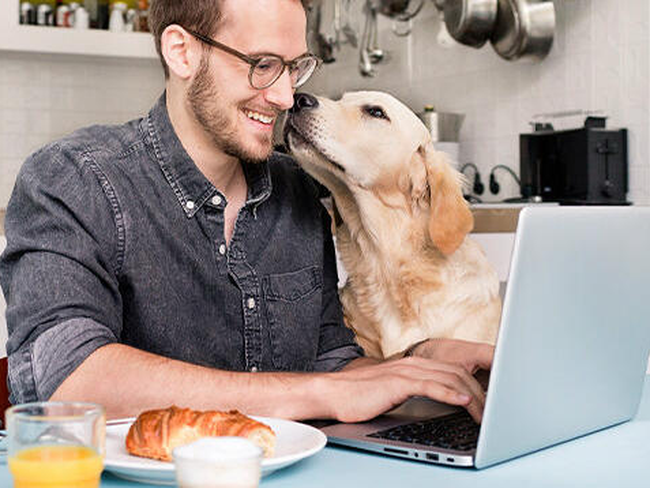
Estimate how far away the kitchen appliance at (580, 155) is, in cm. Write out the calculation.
Edge pixels: (519, 160), (628, 160)
Physical size ≈ 28.7 cm
Size in the image = 628 - 519 = 109 px
Focal length ≈ 1040 px
Depth = focal length × physical size / size in the image = 1040 × 28.7 / 109 = 273.8 cm
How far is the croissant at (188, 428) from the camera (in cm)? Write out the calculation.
Edge pixels: (126, 434), (276, 434)
Physical size ≈ 12.1 cm
Size in the image = 276 - 126 = 150 px
Depth = focal length × physical size / size in the image = 1040 × 12.1 / 150 = 83.9 cm
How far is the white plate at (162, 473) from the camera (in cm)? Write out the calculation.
Edge pixels: (104, 456), (325, 446)
Physical size ≈ 18.5 cm
Size in the image = √((325 - 104)² + (456 - 446)²) = 221 px
Depth = focal length × physical size / size in the image = 1040 × 18.5 / 221 = 87.1 cm
